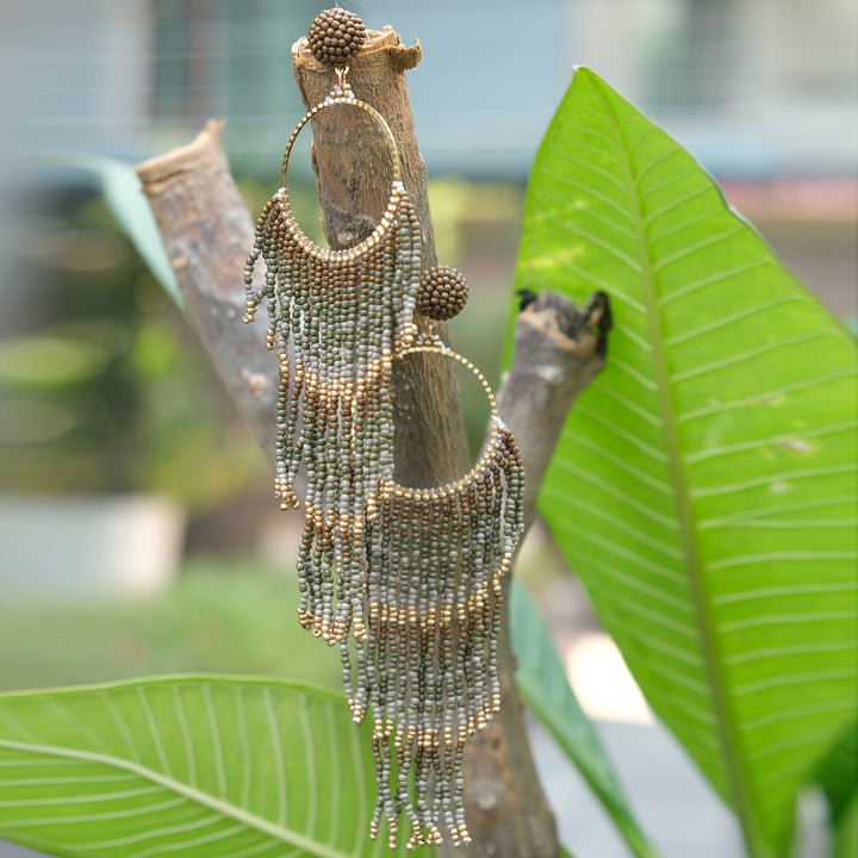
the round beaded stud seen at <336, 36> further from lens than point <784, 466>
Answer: no
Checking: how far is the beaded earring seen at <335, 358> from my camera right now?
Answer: about 26.8 cm
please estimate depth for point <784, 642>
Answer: about 33.1 cm
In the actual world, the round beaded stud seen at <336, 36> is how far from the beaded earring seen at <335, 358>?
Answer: about 5.6 cm
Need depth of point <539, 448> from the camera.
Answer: about 31.5 cm
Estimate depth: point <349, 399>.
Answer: about 26.9 cm
